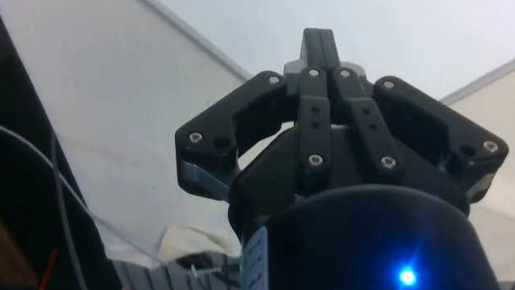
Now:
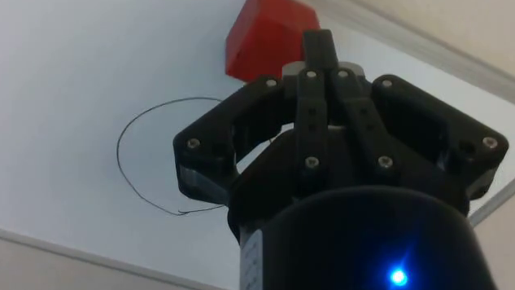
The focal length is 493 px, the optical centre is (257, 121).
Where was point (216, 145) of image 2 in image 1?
moved
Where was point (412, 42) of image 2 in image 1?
out of view
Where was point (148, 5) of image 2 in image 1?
out of view
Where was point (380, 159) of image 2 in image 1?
moved
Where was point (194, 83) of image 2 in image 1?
out of view
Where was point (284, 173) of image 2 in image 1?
moved
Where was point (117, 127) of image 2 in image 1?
out of view
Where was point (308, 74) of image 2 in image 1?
moved
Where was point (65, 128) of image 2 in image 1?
out of view
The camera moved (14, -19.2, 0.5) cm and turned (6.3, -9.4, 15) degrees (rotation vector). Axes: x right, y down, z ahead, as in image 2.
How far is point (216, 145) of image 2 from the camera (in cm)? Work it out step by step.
Same point in image 1: it moved, so can't triangulate
Estimated depth: about 16.1 cm
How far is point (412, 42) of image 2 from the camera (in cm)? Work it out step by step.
Same point in image 1: out of view, so can't triangulate
Estimated depth: about 37.9 cm
